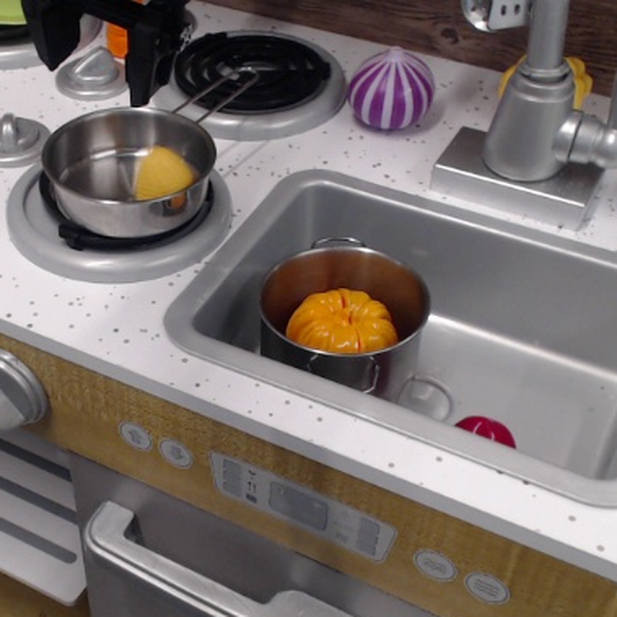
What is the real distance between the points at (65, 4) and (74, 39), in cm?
3.8
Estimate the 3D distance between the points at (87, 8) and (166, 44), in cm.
4.7
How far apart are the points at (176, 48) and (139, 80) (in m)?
0.028
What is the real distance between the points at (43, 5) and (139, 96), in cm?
6.4
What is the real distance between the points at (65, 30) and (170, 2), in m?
0.088
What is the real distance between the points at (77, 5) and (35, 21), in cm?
2.6
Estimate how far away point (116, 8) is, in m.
0.479
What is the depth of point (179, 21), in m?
0.468
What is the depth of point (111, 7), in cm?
47.9
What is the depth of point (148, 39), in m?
0.469
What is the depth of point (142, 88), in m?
0.497
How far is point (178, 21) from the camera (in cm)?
46.7
